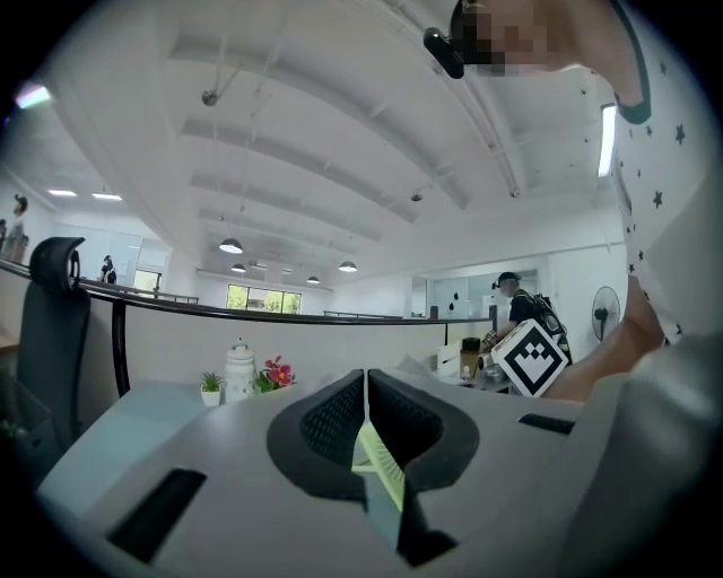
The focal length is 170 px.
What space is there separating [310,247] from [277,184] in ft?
9.322

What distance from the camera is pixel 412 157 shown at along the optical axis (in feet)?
7.726

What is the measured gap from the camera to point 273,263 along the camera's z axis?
5459 millimetres

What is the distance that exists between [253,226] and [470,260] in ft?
19.011

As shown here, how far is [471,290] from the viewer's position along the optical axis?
4.726 meters

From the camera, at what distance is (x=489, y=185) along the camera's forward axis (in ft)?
8.850

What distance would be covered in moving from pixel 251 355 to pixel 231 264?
21.119 feet

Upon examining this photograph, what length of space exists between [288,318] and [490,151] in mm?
3246

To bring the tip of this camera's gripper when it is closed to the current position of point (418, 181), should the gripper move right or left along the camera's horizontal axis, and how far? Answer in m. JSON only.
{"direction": "right", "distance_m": 1.138}

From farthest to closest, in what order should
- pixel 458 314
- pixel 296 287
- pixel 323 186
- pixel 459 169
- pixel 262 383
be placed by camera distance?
pixel 296 287 > pixel 458 314 > pixel 323 186 > pixel 459 169 > pixel 262 383

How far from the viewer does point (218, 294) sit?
477.0 centimetres

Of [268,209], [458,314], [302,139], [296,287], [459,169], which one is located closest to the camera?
[302,139]

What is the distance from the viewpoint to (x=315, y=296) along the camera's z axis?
572.5 centimetres

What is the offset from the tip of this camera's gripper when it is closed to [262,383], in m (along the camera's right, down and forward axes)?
(-0.263, 0.195, 0.251)

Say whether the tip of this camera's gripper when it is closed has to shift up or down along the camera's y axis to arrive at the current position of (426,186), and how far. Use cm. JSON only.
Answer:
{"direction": "up", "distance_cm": 198.4}

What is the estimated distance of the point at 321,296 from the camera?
582.5cm

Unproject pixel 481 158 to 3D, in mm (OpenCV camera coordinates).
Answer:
(2017, -2172, 2137)

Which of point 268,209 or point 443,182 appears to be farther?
point 268,209

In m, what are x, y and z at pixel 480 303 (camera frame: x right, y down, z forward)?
(3.499, 0.515, 4.477)

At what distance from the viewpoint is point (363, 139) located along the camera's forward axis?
225.6cm

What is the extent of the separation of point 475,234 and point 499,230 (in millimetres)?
566

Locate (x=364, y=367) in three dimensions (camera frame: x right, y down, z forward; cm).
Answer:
(0.6, 39.4, 77.2)

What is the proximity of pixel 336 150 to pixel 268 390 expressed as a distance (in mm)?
3435

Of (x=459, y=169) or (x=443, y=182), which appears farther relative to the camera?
(x=443, y=182)

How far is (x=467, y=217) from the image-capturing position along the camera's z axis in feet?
11.711

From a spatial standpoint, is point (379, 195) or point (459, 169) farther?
point (379, 195)

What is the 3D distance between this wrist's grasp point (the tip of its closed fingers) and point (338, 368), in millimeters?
667
